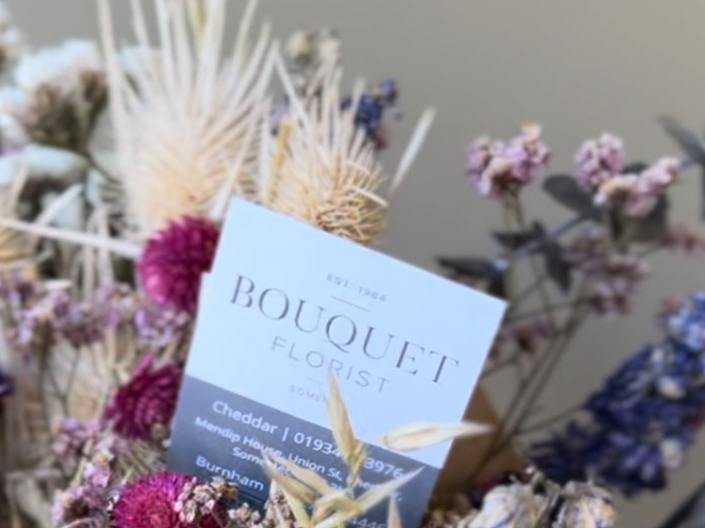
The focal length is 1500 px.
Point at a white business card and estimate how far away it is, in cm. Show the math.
Pixel: (314, 337)
Edge pixels: (187, 367), (488, 350)
Span in pixels = sqrt((488 - 187)**2 + (367 - 350)**2) = 301 px
Actual span ~ 5.7 cm
Distance from the camera = focal length * actual span / span in pixels = 1500 * 5.7 / 301 = 28.4 cm
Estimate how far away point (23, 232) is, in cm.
34.3
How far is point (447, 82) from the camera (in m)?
0.431
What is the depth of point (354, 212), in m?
0.298
